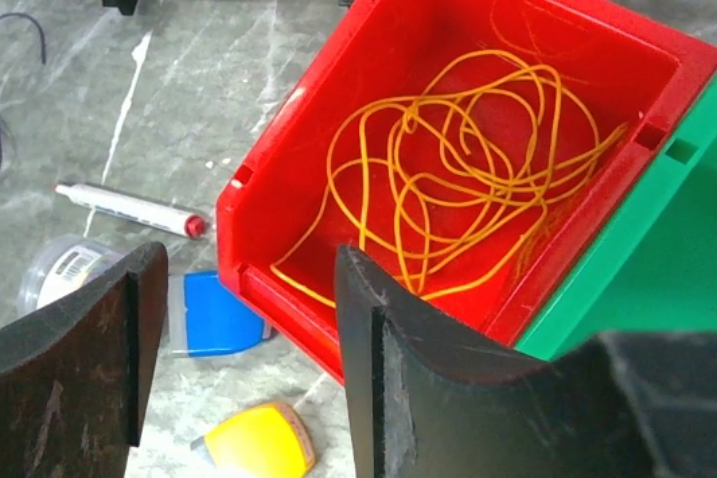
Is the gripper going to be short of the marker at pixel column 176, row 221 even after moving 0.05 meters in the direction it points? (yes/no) yes
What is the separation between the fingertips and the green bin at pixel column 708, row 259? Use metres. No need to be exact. 0.21
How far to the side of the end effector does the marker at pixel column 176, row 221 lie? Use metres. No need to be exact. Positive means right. -0.05
